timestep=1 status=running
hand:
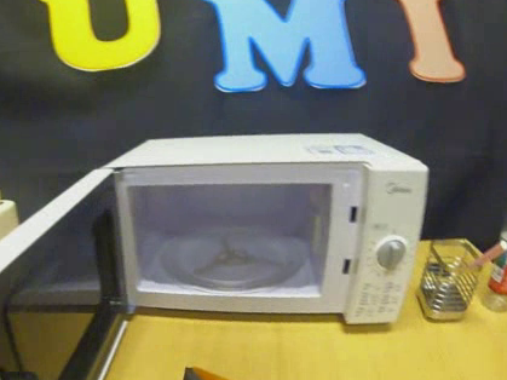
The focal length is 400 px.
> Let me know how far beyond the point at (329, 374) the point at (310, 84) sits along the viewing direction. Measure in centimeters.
Around 45.3cm
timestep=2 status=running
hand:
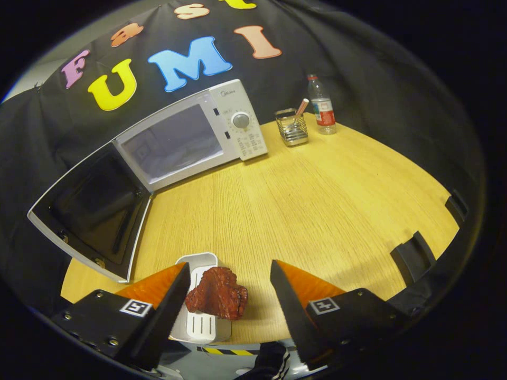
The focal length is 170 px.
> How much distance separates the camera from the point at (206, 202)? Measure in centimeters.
Around 38.3cm
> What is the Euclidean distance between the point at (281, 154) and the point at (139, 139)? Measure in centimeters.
Around 39.1cm
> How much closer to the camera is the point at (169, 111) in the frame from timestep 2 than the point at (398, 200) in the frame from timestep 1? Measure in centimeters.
10.5cm
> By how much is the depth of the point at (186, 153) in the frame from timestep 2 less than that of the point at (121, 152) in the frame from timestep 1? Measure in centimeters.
42.2cm
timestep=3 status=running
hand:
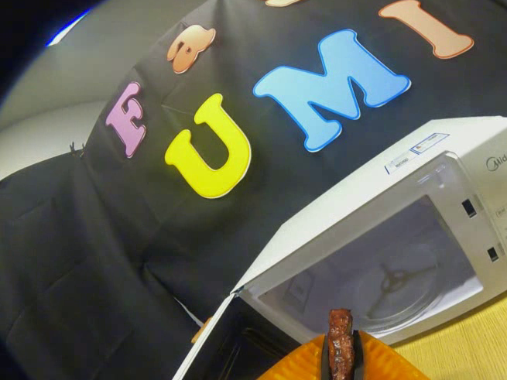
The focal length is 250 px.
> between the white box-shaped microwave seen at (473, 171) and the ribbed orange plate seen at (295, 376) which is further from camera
The white box-shaped microwave
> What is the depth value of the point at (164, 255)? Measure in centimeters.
Around 92.0cm
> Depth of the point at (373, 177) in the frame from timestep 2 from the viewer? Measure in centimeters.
Around 30.0cm
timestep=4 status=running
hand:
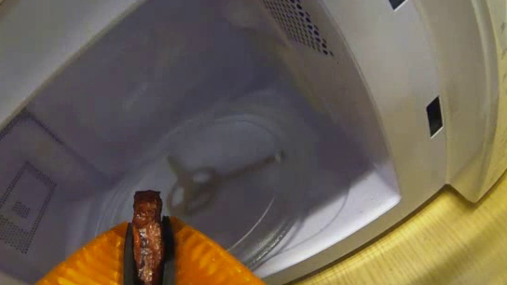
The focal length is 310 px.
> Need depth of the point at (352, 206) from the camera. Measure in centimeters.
Around 17.6cm
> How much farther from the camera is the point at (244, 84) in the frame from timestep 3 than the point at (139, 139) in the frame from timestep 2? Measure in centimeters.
34.0cm
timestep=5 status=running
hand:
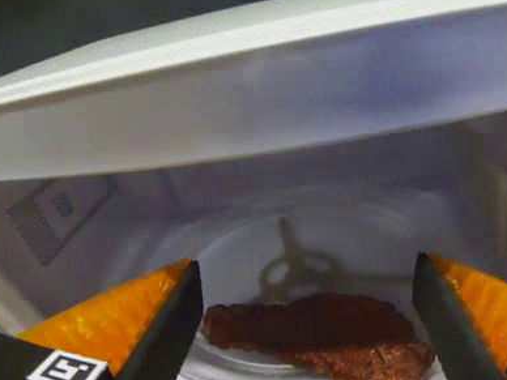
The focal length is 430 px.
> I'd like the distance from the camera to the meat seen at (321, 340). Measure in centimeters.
Around 21.4cm
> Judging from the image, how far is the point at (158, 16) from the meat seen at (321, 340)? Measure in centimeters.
Around 45.5cm
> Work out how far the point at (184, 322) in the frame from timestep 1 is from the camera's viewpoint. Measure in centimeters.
Around 50.5cm
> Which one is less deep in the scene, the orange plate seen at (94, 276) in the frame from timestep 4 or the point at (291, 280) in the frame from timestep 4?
The orange plate seen at (94, 276) in the frame from timestep 4
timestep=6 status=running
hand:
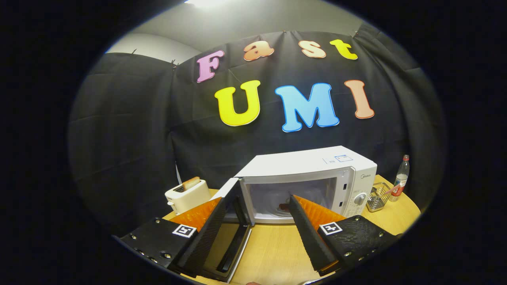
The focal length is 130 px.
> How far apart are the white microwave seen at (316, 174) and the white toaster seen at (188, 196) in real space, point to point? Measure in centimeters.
Around 47.2cm
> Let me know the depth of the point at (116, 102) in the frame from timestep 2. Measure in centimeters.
Around 56.0cm
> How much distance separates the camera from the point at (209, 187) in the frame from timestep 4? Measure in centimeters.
Around 24.3cm
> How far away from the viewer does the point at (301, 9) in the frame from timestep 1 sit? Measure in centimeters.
Around 82.0cm
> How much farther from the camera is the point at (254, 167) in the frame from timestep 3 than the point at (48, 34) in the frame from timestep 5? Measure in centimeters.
23.0cm
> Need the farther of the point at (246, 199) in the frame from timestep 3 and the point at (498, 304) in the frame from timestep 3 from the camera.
The point at (246, 199) in the frame from timestep 3
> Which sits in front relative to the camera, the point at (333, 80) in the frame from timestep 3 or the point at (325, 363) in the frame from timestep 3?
The point at (325, 363) in the frame from timestep 3
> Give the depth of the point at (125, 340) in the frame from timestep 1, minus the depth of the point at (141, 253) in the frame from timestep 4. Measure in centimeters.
35.5cm
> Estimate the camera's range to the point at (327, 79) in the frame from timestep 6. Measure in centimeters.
Around 59.3cm
